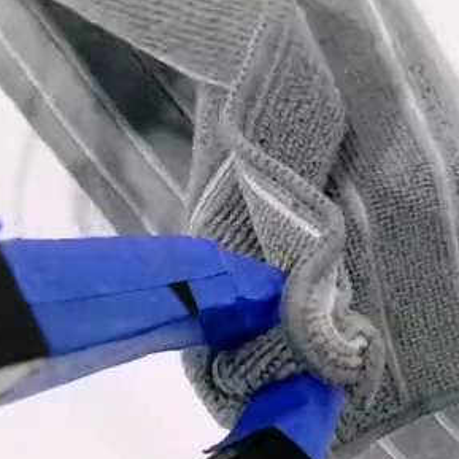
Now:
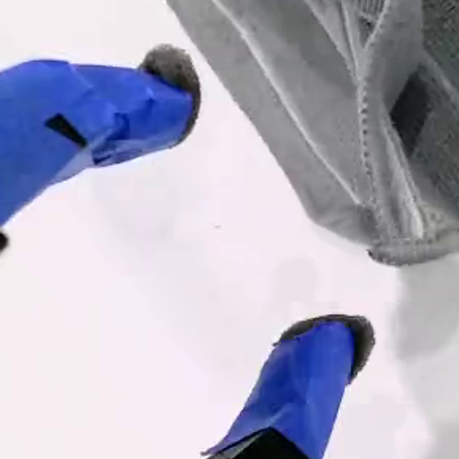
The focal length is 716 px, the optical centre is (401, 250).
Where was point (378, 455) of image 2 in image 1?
out of view
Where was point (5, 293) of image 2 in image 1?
out of view
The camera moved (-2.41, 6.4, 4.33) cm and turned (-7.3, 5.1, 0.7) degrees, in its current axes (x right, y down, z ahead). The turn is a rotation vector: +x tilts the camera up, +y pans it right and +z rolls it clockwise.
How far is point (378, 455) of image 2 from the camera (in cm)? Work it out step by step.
Same point in image 1: out of view, so can't triangulate
Depth ≈ 25.1 cm
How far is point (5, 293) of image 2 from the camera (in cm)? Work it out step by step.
Same point in image 1: out of view, so can't triangulate
Depth ≈ 31.6 cm
